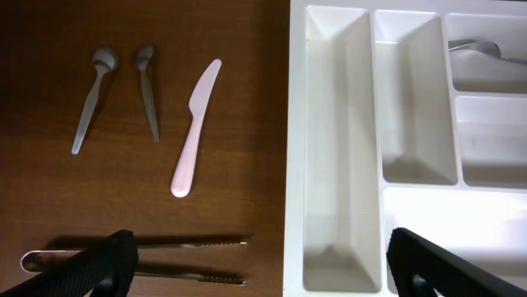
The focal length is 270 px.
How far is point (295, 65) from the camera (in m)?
0.283
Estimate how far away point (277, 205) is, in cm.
30.0
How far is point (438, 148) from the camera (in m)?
0.290
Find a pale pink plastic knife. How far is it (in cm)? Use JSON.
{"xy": [182, 181], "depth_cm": 29.9}
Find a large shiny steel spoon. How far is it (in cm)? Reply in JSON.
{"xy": [104, 58], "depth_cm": 32.5}
